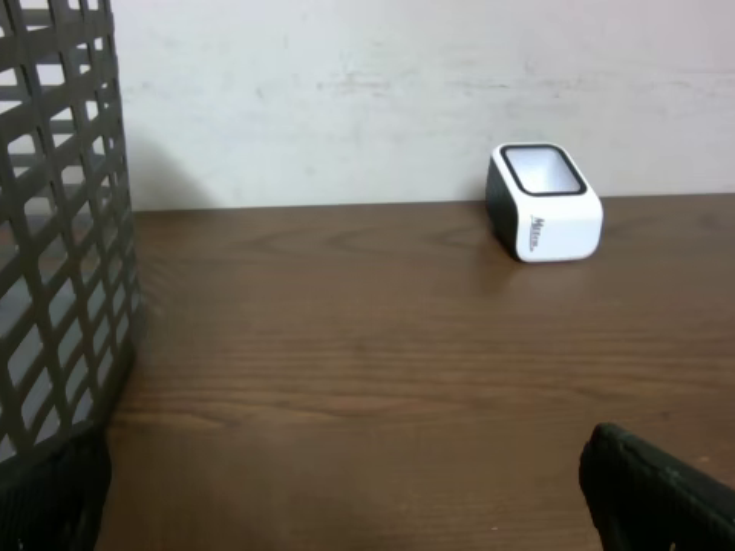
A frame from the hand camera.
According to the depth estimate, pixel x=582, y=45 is 56 centimetres from the camera.
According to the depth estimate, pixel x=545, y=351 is 39 centimetres from the camera.
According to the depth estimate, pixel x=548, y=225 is 48 centimetres from the camera.
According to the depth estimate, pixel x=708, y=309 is 44 centimetres from the camera.
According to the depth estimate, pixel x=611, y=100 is 59 centimetres from the camera.
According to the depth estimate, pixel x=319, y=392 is 34 centimetres from the camera.
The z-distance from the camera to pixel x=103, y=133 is 27 centimetres.
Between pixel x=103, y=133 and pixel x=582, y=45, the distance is 51 centimetres.
